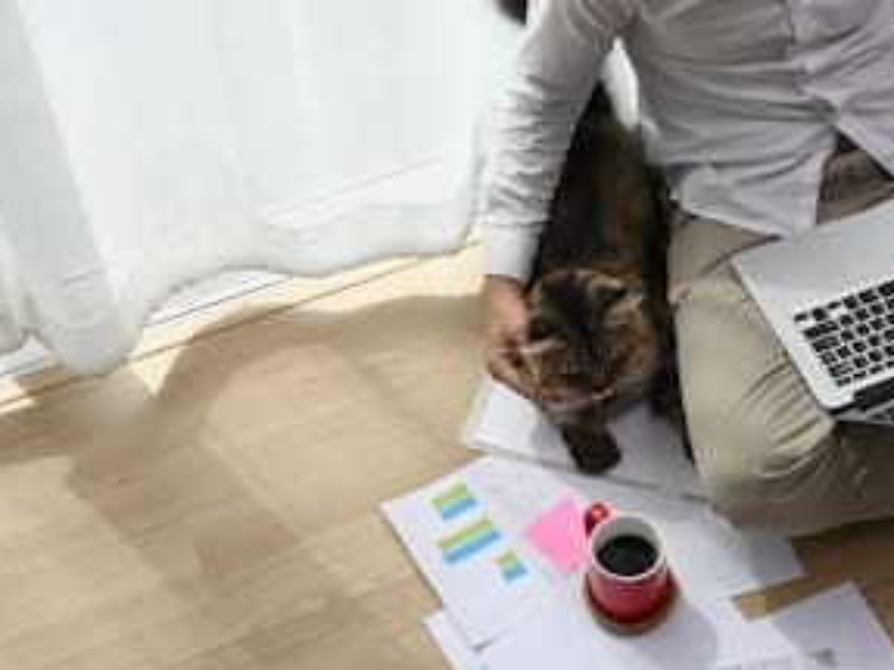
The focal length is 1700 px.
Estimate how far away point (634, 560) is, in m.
1.664
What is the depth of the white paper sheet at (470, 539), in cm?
178.1
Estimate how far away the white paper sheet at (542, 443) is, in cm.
183.9
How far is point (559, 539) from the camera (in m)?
1.773
